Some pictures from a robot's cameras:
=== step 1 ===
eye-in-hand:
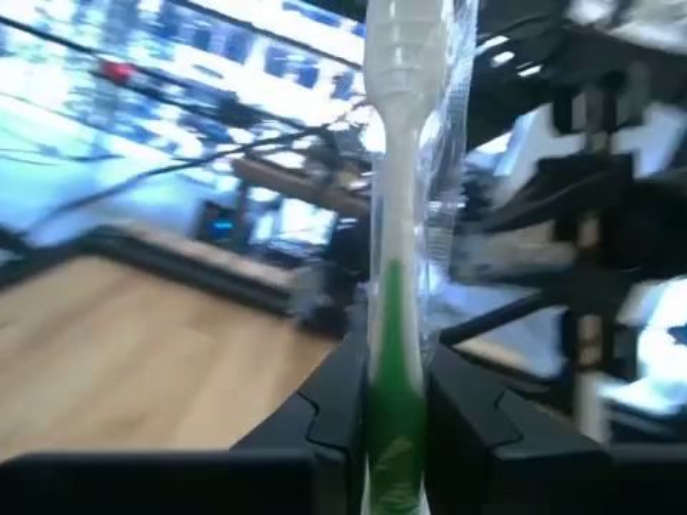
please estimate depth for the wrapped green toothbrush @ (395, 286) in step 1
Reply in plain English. It's about 3.3 in away.
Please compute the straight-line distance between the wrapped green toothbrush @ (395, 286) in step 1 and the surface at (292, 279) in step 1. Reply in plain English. It comes to 28.0 in.
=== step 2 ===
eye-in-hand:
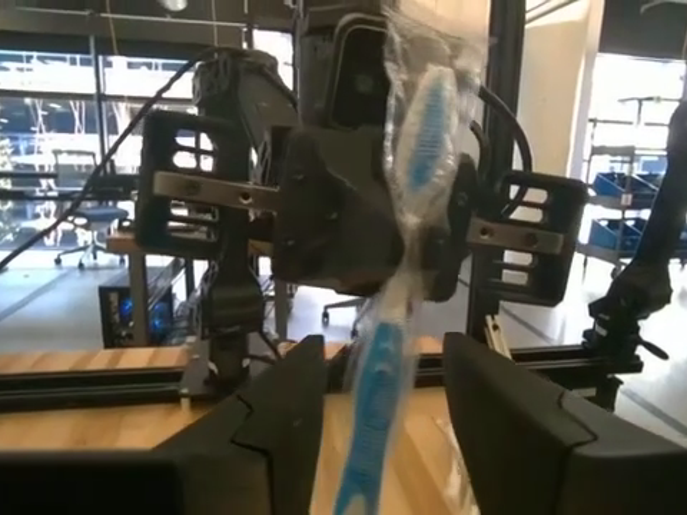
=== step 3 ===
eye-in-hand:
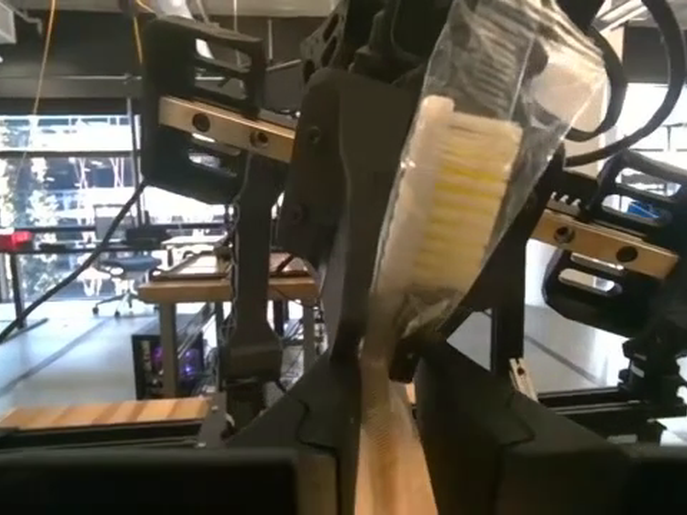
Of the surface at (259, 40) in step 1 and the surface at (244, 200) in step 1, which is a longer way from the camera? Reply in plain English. The surface at (259, 40) in step 1, I'd say.
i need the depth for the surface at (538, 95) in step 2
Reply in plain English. Somewhere near 172.1 in.
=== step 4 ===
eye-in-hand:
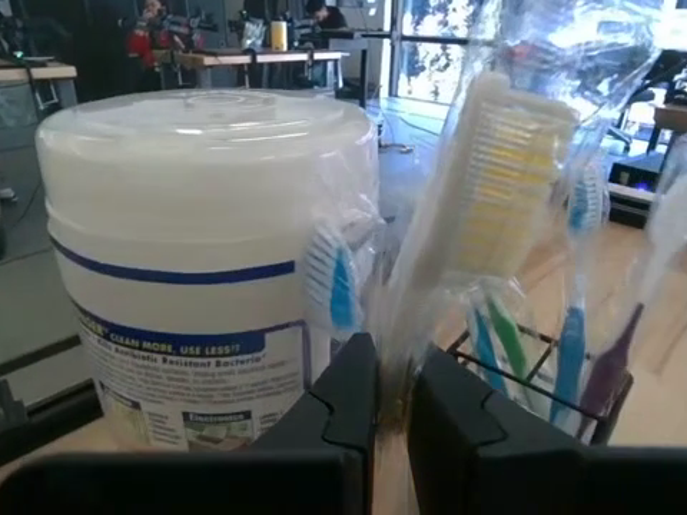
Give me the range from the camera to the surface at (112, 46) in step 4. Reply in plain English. Around 143.6 in.
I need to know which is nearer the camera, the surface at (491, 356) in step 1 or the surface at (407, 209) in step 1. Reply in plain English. Looks like the surface at (407, 209) in step 1.
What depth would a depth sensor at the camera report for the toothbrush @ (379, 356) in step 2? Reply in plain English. Maybe 4.9 in.
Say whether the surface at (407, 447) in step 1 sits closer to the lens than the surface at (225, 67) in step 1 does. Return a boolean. True
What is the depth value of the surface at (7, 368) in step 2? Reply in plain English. Somewhere near 26.3 in.
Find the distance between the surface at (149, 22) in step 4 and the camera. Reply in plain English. Estimated at 140.6 in.
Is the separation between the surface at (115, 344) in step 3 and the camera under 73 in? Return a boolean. False
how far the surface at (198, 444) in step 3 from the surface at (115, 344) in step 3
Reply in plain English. It's about 140.2 in.
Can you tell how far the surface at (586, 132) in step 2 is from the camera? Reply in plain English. Its depth is about 168.4 in.
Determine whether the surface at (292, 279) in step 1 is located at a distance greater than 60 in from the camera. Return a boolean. False
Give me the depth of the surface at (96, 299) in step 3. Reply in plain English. It's about 172.0 in away.
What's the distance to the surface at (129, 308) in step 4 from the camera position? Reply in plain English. 5.0 in.
